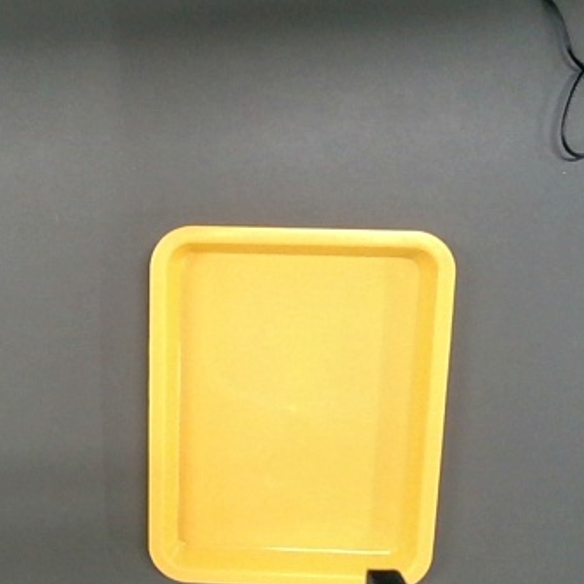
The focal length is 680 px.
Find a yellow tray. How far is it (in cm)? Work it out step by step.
Position in the image: (301, 341)
Endpoints: (150, 403), (444, 412)
Span in the image = √((444 − 150)² + (412 − 403)²) = 294 px
Real span ≈ 26.5 cm
Depth = focal length × real span ÷ span in the image = 680 × 26.5 ÷ 294 = 61.3 cm
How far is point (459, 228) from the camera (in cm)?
59.9
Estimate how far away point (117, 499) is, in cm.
66.2
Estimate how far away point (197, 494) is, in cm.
65.2
